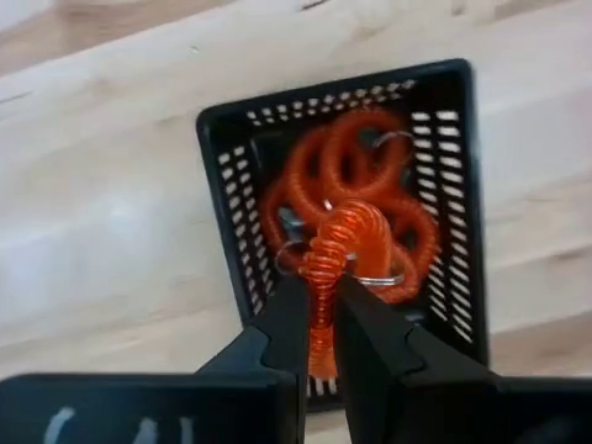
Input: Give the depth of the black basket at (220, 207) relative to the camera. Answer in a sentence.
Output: It's about 0.172 m away.
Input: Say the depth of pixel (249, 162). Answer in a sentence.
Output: I'd estimate 0.215 m.
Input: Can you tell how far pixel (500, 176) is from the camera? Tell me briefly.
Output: Looks like 0.226 m.
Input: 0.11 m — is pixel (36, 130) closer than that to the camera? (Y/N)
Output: N.
